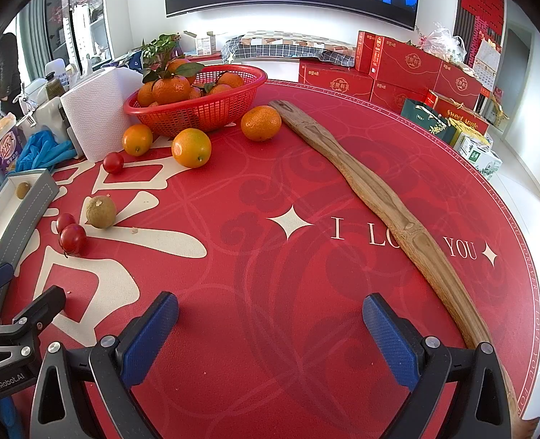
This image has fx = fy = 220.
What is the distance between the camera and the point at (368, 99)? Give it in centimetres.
108.8 centimetres

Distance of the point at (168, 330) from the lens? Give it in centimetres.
9.1 centimetres

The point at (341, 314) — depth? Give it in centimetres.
10.8 centimetres

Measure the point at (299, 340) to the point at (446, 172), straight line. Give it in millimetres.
248 millimetres

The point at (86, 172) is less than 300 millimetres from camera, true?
yes

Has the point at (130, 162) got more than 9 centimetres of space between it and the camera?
yes

